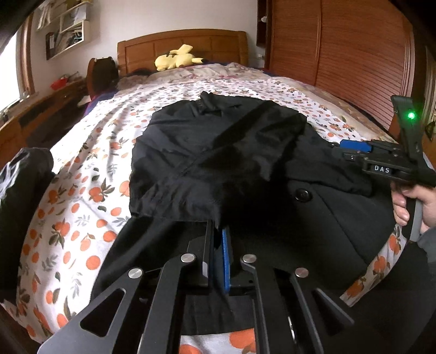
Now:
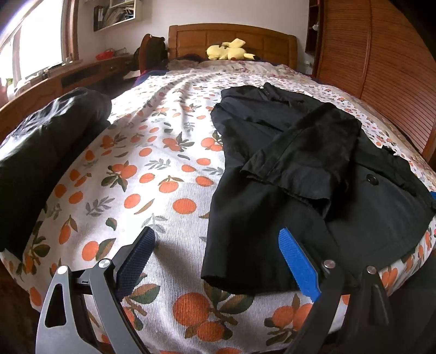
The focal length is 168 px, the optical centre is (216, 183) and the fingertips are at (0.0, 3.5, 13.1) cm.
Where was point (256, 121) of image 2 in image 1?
[170, 151]
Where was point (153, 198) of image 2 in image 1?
[76, 256]
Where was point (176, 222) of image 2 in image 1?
[87, 277]
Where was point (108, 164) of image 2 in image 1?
[52, 223]
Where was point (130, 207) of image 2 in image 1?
[66, 263]
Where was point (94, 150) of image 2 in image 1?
[44, 208]
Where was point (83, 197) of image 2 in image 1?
[39, 257]
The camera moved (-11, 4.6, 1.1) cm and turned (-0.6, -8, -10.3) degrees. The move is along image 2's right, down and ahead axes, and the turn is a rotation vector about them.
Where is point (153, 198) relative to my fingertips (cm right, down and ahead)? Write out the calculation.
In image 1: (76, 256)
Lens distortion: too large to triangulate
Estimated depth ~ 16.1 cm
Right of the camera ~ -6.4 cm
Down from the camera ~ 1.5 cm
From the fingertips = (right, down, depth) - fingertips = (-6.4, 1.5, 16.1) - (0.0, 3.5, 13.1) = (-6.4, -2.0, 3.0) cm
Between the fingers? no
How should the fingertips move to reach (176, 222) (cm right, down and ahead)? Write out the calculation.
In image 1: (87, 277)
Lens distortion: too large to triangulate
Estimated depth ~ 13.8 cm
Right of the camera = (x - centre x) * depth / focal length = (176 - 216) * 13.8 / 168 = -3.3 cm
Down from the camera = (y - centre y) * depth / focal length = (222 - 183) * 13.8 / 168 = 3.2 cm
From the fingertips = (right, down, depth) - fingertips = (-3.3, 3.2, 13.8) - (0.0, 3.5, 13.1) = (-3.3, -0.3, 0.7) cm
Between the fingers? maybe
